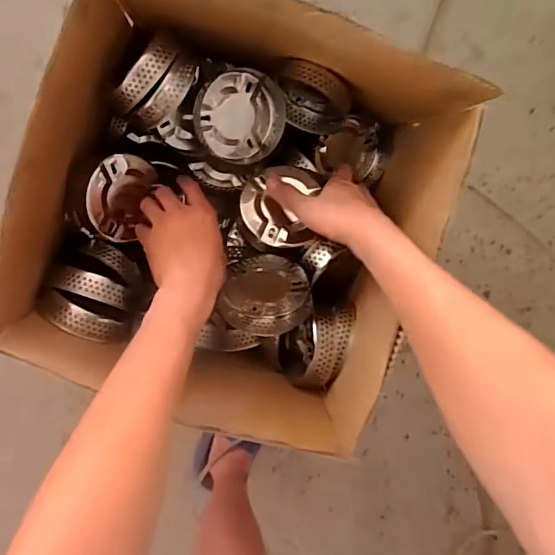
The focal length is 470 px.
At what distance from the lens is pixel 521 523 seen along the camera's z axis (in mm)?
278

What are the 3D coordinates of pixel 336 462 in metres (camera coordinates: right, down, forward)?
(0.112, 0.373, 1.046)

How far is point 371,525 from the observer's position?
1.12 metres

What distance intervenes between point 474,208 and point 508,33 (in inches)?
12.83

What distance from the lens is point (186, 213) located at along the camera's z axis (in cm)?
47.8

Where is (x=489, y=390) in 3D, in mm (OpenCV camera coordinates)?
(119, 62, 297)

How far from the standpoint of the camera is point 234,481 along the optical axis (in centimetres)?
84.4

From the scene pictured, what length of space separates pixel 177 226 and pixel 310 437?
9.85 inches

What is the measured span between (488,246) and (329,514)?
643mm

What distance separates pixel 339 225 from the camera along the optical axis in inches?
17.04

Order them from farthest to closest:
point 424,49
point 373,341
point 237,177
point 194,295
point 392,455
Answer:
point 392,455 → point 424,49 → point 237,177 → point 373,341 → point 194,295

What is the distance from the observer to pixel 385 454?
108.8 centimetres

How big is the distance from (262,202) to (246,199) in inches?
0.76

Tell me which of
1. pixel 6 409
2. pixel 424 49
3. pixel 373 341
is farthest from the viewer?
pixel 6 409

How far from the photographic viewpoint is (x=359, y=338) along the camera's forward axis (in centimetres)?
54.4

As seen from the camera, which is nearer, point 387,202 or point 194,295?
point 194,295

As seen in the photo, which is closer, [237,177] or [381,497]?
[237,177]

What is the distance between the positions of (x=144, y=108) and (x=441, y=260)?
2.272ft

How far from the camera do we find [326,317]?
56.3 centimetres

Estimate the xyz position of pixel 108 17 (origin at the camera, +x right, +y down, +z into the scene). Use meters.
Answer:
(-0.160, -0.246, 0.401)

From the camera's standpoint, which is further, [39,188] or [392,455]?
[392,455]

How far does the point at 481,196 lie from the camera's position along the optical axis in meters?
0.95

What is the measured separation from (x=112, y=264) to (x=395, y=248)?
0.32 m
